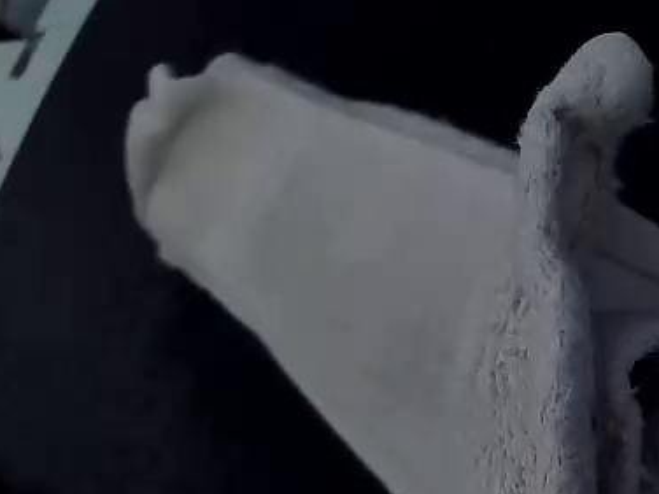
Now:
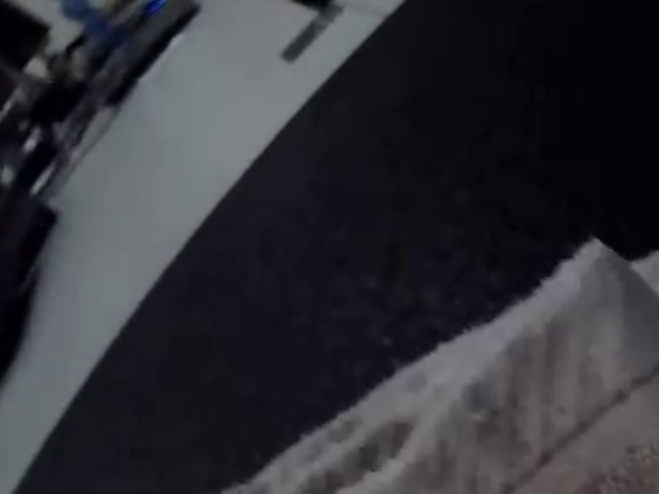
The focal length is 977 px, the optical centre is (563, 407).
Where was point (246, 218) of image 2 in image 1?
[35, 156]
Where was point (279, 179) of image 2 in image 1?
[50, 127]
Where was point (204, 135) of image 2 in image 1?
out of view
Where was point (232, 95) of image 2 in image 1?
out of view
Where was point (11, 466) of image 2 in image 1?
out of view
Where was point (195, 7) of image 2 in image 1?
out of view
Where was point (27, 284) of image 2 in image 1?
out of view
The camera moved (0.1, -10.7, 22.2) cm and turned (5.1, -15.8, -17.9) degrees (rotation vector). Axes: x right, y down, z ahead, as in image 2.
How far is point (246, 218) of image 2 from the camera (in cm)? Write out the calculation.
Same point in image 1: (35, 156)
Lens distortion: too large to triangulate
Depth by eye ≈ 37.1 cm
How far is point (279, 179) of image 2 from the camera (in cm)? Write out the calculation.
Same point in image 1: (50, 127)
Lens distortion: too large to triangulate
Depth by eye ≈ 36.9 cm
